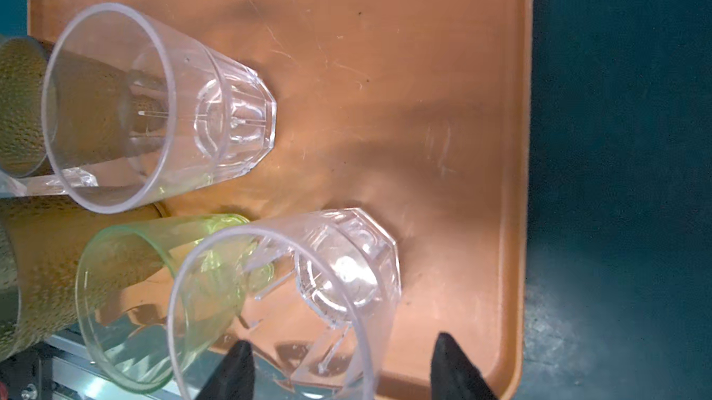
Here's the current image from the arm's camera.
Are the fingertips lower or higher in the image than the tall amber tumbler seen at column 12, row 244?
lower
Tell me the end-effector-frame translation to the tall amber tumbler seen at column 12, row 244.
left: 5.8 in; down: 0.9 in; forward: 2.8 in
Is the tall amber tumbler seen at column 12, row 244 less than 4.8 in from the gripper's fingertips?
nope
